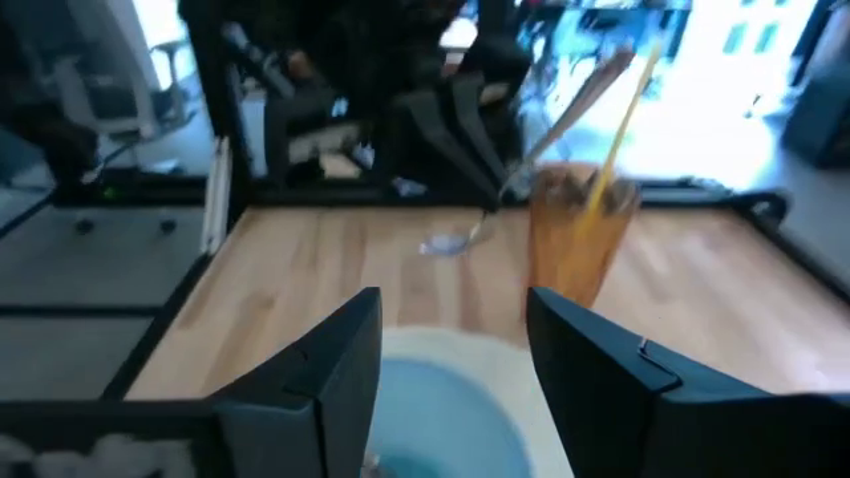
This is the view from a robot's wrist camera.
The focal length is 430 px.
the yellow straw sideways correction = Right: 145 mm
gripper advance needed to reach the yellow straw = 271 mm
